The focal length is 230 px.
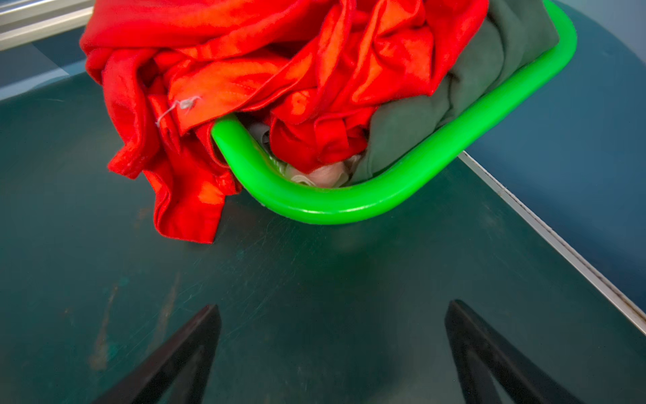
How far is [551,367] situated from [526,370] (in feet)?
0.471

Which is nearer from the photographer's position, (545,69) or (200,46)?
(200,46)

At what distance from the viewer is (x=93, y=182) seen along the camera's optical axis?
0.244 metres

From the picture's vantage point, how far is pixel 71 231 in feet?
0.713

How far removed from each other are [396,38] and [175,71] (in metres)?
0.128

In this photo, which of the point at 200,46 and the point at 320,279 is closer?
the point at 200,46

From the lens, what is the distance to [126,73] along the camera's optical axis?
13.2cm

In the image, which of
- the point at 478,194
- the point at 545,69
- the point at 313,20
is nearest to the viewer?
the point at 313,20

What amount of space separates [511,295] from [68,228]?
1.290 ft

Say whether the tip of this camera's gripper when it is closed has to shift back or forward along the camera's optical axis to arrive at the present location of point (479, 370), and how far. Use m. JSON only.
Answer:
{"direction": "back", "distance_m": 0.018}

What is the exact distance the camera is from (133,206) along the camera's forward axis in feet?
0.744

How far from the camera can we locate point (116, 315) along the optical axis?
7.02 inches

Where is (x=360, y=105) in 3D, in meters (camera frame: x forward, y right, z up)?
(0.125, 0.020, 0.044)

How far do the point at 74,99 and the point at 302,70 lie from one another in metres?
0.399

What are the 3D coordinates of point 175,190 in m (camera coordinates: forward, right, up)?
(0.180, -0.118, 0.000)

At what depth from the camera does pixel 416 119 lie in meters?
0.133

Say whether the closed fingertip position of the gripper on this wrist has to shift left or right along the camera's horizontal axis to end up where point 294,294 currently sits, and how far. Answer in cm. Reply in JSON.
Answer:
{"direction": "left", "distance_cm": 2.2}

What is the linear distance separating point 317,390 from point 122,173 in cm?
18.0

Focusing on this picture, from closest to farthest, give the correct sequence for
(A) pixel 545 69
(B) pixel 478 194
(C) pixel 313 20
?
(C) pixel 313 20
(A) pixel 545 69
(B) pixel 478 194

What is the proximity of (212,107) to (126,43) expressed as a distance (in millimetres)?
68

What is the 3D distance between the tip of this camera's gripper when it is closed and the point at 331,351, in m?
0.086

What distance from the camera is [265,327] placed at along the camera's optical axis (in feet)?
0.554

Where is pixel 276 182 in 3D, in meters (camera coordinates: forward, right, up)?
(0.120, -0.025, 0.004)

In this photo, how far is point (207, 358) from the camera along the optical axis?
0.286 feet

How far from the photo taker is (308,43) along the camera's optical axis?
0.121m

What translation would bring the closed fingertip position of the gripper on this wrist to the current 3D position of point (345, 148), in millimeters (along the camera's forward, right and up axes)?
(45, 14, 75)

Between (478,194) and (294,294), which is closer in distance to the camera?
(294,294)
